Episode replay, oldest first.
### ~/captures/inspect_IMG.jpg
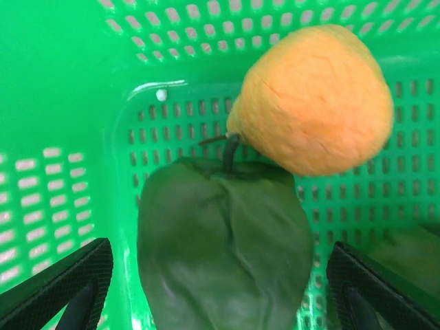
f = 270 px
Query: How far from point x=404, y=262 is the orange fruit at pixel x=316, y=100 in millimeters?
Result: Roughly 90 mm.
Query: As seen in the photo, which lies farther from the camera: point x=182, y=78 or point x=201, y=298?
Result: Point x=182, y=78.
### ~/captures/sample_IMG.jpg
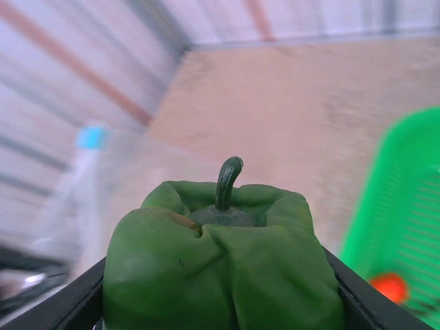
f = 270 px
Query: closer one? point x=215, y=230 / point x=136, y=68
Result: Point x=215, y=230.
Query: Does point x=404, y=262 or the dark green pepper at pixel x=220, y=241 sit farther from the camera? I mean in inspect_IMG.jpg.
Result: Point x=404, y=262.
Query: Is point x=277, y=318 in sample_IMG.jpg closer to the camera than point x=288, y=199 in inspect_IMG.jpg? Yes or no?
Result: Yes.
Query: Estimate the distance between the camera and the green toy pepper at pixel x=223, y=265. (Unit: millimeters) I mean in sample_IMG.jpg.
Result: Roughly 69 mm.
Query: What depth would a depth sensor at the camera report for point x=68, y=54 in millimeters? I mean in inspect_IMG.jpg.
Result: Roughly 97 mm.
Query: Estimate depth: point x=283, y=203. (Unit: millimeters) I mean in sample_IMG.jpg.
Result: Roughly 95 mm.
